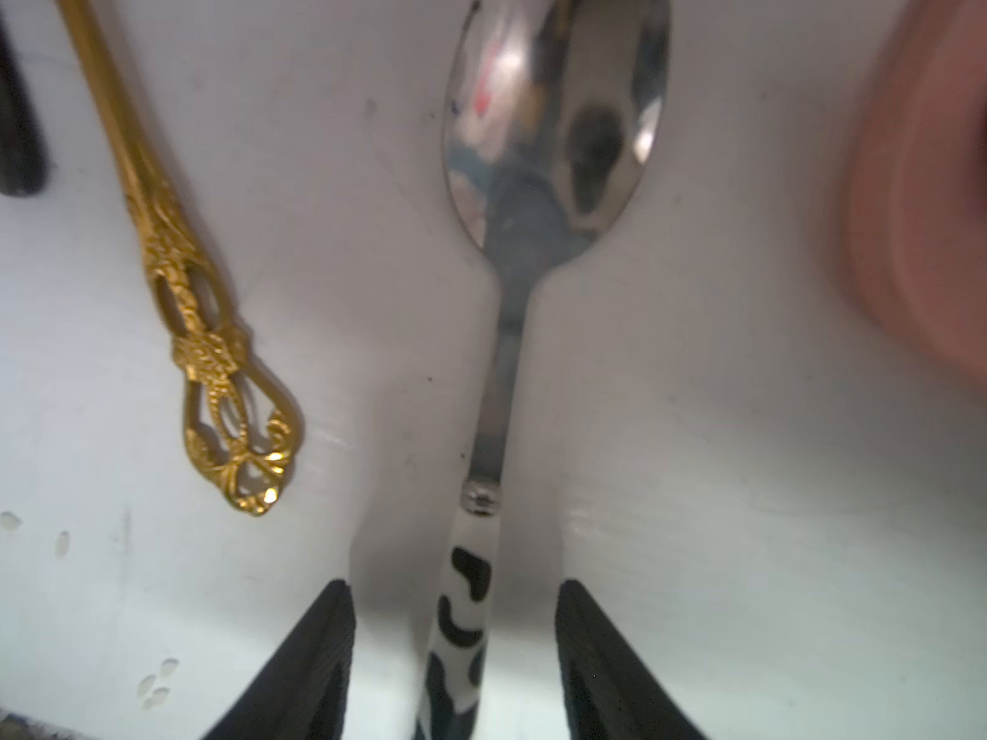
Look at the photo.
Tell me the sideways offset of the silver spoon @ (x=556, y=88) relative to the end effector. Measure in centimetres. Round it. 2 centimetres right.
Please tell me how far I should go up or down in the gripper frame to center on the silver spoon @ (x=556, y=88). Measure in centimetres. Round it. 10 centimetres up.
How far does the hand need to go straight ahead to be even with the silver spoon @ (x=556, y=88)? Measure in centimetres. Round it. Approx. 3 centimetres.
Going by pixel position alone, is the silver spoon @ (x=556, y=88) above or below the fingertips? Above.
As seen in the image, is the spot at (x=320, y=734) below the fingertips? Yes.
